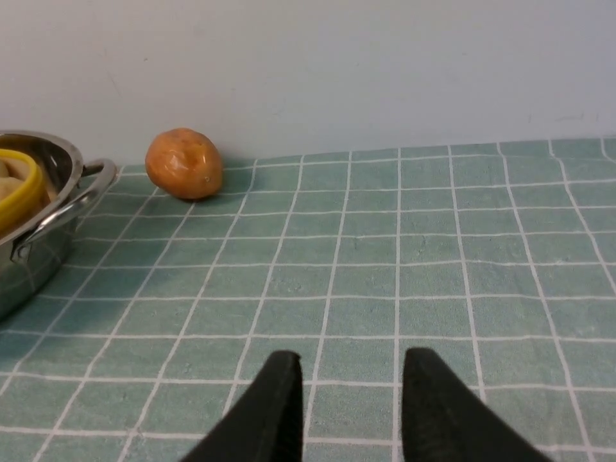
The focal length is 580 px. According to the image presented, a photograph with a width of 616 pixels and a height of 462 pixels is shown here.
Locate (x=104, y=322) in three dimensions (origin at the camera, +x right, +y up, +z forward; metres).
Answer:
(-0.143, -0.065, 0.418)

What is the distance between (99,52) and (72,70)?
0.04 m

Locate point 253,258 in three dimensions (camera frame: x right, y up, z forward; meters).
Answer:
(-0.043, -0.022, 0.460)

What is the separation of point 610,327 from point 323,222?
0.763 feet

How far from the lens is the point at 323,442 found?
1.007ft

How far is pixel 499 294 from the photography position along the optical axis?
386 millimetres

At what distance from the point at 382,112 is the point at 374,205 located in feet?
0.37

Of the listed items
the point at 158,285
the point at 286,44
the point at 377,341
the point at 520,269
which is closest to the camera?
the point at 377,341

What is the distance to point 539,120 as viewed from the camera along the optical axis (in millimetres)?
552

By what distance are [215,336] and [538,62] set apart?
37.2cm

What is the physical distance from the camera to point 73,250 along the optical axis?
1.658 feet

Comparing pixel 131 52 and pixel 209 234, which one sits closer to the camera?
pixel 209 234

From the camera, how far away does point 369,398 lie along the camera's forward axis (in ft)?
1.07

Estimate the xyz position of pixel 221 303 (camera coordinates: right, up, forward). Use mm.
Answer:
(-62, -52, 419)

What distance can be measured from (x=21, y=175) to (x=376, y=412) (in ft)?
1.20

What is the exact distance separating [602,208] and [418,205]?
0.15 metres

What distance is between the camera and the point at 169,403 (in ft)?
1.14

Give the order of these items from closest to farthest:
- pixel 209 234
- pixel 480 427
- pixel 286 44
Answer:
pixel 480 427 → pixel 209 234 → pixel 286 44

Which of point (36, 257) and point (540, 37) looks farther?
point (540, 37)

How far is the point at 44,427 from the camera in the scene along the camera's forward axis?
0.34 meters

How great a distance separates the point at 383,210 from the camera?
494 millimetres

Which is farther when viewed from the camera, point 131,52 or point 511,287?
point 131,52

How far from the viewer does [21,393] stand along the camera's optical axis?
36.8cm
